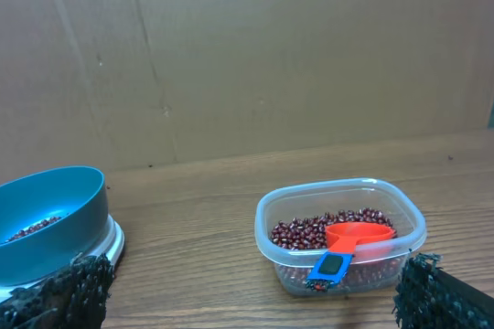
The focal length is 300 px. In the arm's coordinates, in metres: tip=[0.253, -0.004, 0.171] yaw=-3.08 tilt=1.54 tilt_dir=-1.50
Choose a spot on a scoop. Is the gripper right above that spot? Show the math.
Scoop: pixel (320, 282)
Spot straight below the gripper: below the picture
Gap right in the picture ≈ 0.030 m
Gap up in the picture ≈ 0.070 m
Picture right, in the arm's axes = (cos(yaw), sin(yaw)) = (cos(-3.08), sin(-3.08)) = (-0.998, -0.062)
Picture up, in the arm's axes = (-sin(yaw), cos(yaw)) = (0.062, -0.998)
Move = gap right × picture right + gap up × picture up = 0.030 × (-0.998, -0.062) + 0.070 × (0.062, -0.998) = (-0.026, -0.072) m
Goal = tip + move = (0.253, -0.004) + (-0.026, -0.072) = (0.227, -0.076) m
Length of the move = √((-0.026)² + (-0.072)²) = 0.077 m
Lined up (within 0.02 m)? 0.077 ≥ 0.02, so no
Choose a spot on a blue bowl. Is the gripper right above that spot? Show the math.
Blue bowl: pixel (62, 192)
Spot straight below the gripper: below the picture
Gap right in the picture ≈ -0.289 m
Gap up in the picture ≈ 0.275 m
Picture right, in the arm's axes = (cos(yaw), sin(yaw)) = (cos(-3.08), sin(-3.08)) = (-0.998, -0.062)
Picture up, in the arm's axes = (-sin(yaw), cos(yaw)) = (0.062, -0.998)
Move = gap right × picture right + gap up × picture up = -0.289 × (-0.998, -0.062) + 0.275 × (0.062, -0.998) = (0.305, -0.257) m
Goal = tip + move = (0.253, -0.004) + (0.305, -0.257) = (0.558, -0.261) m
Length of the move = √(0.305² + (-0.257)²) = 0.399 m
Lined up (within 0.02 m)? 0.399 ≥ 0.02, so no
